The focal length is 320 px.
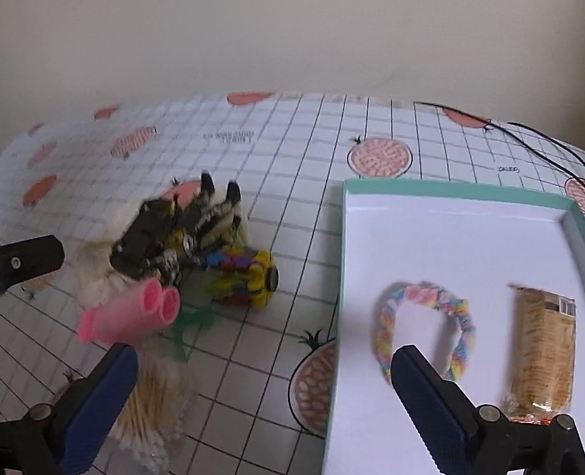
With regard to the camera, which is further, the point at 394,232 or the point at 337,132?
the point at 337,132

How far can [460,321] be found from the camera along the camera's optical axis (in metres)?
0.182

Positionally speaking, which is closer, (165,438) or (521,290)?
(165,438)

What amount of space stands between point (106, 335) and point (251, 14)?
0.449 meters

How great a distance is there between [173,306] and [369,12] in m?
0.421

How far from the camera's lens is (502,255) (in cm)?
21.1

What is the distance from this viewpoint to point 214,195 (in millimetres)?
240

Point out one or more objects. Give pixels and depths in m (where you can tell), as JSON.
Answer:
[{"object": "black cable", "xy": [564, 150]}, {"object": "bench", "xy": [256, 406], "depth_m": 0.172}, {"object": "wrapped snack bar", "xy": [543, 354]}]

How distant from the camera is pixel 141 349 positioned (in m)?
0.171

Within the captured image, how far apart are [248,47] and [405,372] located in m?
0.484

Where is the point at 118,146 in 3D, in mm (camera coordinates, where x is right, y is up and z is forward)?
(-244, 134, 386)

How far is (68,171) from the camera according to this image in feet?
1.228

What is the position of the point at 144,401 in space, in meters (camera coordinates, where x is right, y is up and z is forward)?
(-0.086, -0.096, 0.153)

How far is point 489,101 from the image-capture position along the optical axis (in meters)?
0.371

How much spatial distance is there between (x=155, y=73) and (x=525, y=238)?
60.5 cm

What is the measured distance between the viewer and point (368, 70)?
40.8 cm

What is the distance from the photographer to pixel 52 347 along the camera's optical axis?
0.671 ft

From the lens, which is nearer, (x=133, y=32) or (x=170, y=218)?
(x=170, y=218)
